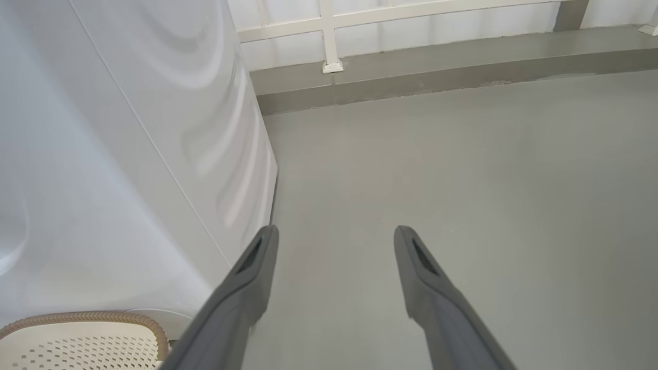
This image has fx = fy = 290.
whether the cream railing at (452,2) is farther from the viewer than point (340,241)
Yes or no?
yes

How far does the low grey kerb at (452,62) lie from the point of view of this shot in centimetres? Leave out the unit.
105.2

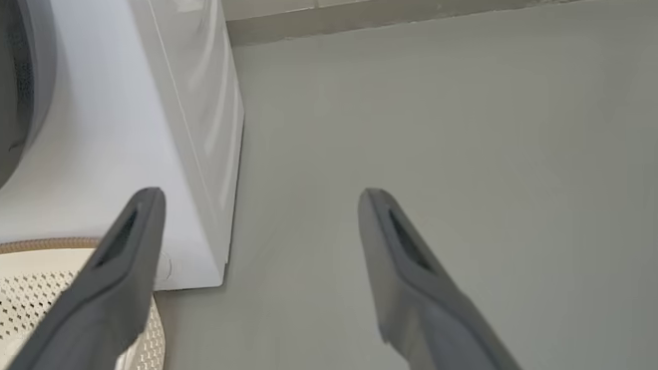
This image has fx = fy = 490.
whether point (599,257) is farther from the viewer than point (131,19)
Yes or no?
yes

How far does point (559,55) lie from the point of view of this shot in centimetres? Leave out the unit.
107.9

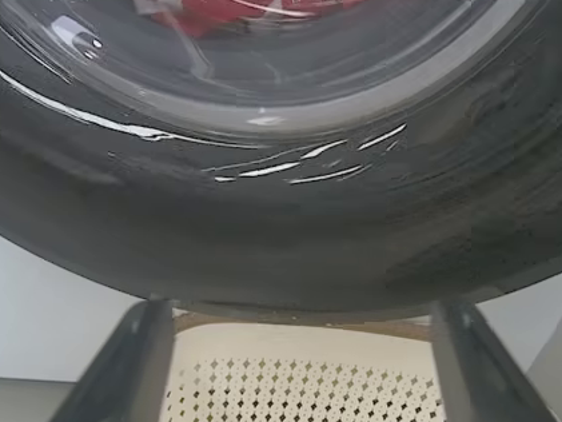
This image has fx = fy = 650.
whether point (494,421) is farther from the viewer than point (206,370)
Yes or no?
no

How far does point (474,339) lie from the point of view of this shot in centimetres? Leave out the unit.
8.7

